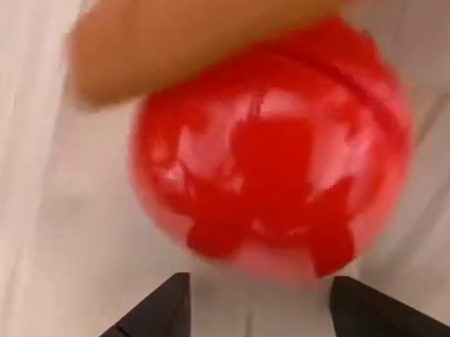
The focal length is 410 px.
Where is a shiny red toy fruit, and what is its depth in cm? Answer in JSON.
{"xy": [274, 152], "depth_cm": 7.1}
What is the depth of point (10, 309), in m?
0.12
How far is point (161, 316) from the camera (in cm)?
7.9
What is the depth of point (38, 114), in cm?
11.8
